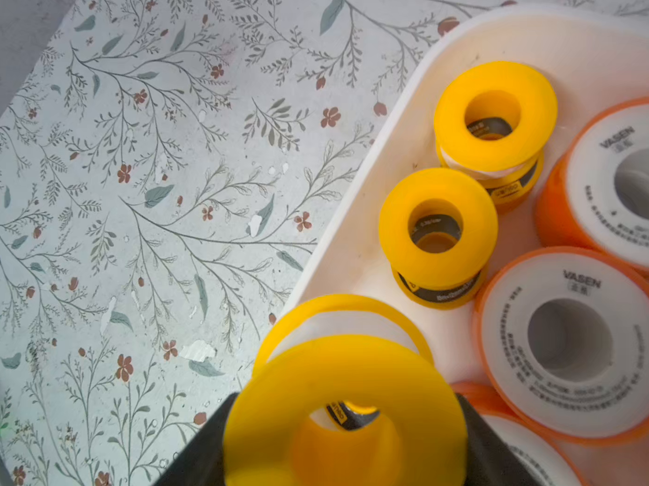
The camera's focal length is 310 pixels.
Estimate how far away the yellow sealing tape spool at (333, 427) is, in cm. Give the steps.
Real size ~ 5.6 cm
Edges: (225, 427), (465, 427)
Apparent size = 465 - 225 = 240 px
Depth = focal length * real size / apparent size = 310 * 5.6 / 240 = 7.2 cm
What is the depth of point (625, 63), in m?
0.145
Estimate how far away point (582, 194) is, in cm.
13.8
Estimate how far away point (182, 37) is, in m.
0.315
